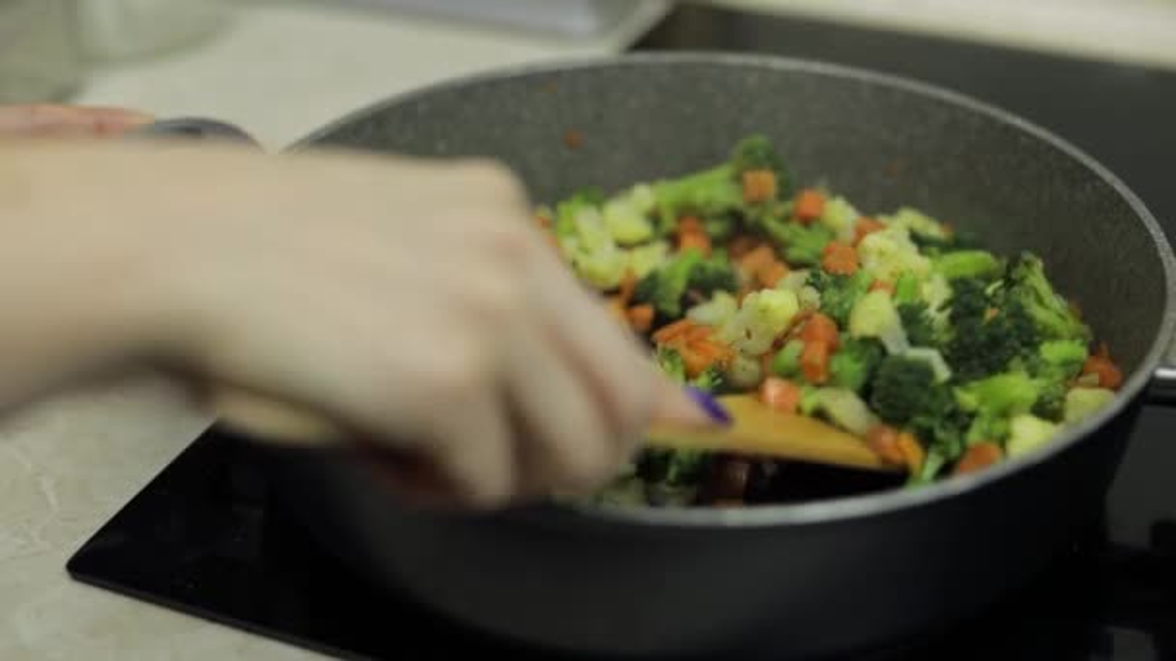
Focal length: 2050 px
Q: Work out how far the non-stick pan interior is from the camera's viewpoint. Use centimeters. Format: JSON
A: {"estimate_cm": 76.0}
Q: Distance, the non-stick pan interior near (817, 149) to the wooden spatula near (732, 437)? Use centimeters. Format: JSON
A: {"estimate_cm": 23.4}
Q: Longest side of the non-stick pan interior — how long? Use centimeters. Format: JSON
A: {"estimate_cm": 30.8}
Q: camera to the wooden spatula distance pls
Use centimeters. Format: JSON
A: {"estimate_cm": 55.2}
